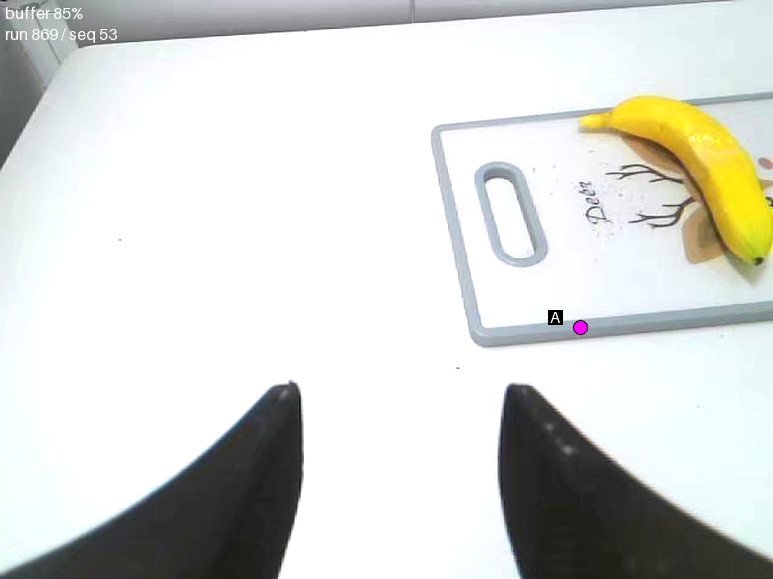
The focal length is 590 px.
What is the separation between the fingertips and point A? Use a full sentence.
From the fingertips, the distance to point A comes to 28.9 centimetres.
